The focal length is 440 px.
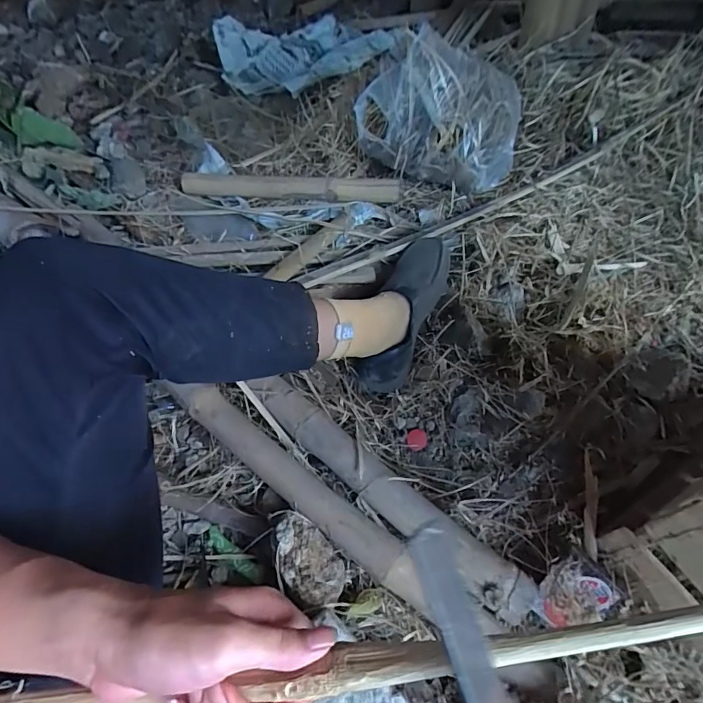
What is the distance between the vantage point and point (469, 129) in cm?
76.0

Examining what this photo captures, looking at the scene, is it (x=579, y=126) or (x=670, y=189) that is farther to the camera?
(x=579, y=126)

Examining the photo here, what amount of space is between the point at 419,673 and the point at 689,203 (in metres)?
0.90

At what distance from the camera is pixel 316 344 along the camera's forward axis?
551 mm

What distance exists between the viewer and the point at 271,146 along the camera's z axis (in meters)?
0.96

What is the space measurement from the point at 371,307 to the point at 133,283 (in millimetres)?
324

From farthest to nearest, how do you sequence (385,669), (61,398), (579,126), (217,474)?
(579,126)
(217,474)
(61,398)
(385,669)

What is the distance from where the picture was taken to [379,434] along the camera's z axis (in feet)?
2.08

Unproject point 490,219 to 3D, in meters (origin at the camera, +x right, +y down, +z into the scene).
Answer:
(0.239, -0.228, 0.755)

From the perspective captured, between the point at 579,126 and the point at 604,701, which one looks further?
the point at 579,126

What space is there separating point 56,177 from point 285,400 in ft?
2.14

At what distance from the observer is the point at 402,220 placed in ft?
2.71

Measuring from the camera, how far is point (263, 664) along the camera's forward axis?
222 mm

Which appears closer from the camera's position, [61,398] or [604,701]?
[61,398]

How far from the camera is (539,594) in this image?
494 mm

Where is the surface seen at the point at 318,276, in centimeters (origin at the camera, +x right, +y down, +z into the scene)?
(-5.2, -12.0, 70.3)

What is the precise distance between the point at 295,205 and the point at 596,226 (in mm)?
561

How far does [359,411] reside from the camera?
2.102 ft

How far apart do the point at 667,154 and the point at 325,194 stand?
0.67m

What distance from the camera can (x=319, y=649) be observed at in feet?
0.76

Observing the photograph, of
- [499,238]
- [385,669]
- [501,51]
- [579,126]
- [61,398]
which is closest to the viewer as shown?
[385,669]

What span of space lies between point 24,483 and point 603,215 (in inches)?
36.06

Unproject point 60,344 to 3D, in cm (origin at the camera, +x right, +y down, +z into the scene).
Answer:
(-22.4, -0.6, 33.7)
